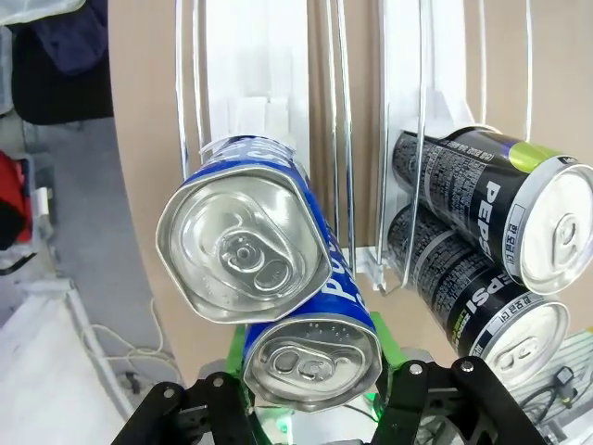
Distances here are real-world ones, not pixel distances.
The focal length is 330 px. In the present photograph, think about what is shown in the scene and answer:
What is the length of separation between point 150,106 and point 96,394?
1.679 m

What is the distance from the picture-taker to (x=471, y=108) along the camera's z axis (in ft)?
0.731

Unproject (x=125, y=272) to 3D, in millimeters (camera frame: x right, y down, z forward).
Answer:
(-723, 130, 1227)

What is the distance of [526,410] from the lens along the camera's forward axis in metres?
0.646

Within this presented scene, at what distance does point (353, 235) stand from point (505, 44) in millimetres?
203

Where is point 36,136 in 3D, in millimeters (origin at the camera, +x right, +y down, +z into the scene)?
(-1056, -409, 980)

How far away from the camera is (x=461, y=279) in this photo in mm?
150

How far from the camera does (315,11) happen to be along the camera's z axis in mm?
188

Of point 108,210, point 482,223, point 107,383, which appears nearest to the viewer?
point 482,223

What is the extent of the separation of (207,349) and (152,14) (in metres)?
0.281

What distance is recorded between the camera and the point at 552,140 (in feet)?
0.780

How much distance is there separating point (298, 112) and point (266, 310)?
15.4 centimetres

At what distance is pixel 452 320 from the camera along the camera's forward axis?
5.78 inches

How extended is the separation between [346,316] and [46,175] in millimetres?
1427

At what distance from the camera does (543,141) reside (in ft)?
0.780

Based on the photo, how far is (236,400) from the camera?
0.303 feet

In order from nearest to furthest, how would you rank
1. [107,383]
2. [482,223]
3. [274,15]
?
[482,223] < [274,15] < [107,383]

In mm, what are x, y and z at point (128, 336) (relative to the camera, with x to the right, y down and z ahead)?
(-799, 437, 1343)

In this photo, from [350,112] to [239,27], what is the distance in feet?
0.314

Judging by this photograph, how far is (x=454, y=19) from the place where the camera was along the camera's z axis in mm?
191

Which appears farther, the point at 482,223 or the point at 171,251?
the point at 482,223

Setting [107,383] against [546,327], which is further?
[107,383]

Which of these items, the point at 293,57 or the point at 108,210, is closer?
the point at 293,57
